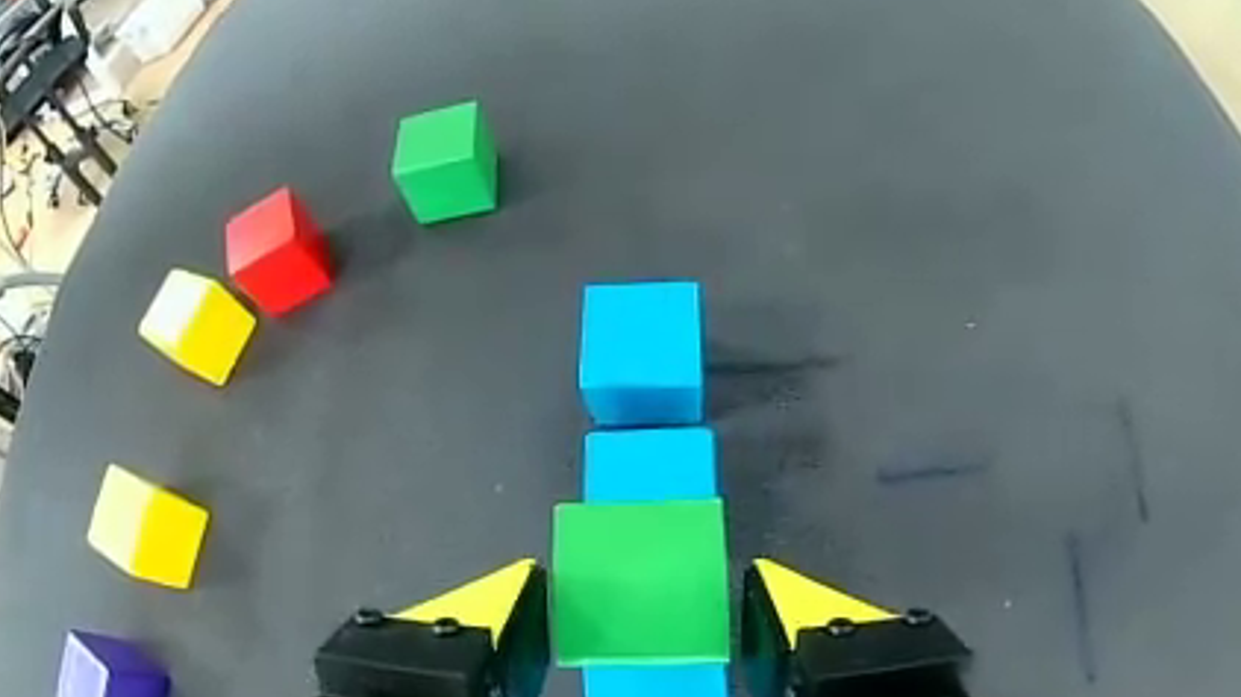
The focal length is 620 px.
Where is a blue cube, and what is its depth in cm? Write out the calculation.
Location: (642, 342)
Endpoints: (580, 354), (701, 354)
Span in the image = 701 − 580 = 121 px
Physical span ≈ 3.0 cm
Distance = focal length × physical span ÷ span in the image = 620 × 3.0 ÷ 121 = 15.4 cm
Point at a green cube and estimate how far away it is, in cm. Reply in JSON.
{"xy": [636, 569], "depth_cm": 10.1}
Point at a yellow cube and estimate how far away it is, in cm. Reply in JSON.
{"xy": [198, 322], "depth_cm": 17.4}
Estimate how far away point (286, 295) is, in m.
0.200
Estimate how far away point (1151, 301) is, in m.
0.183
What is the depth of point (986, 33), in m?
0.258
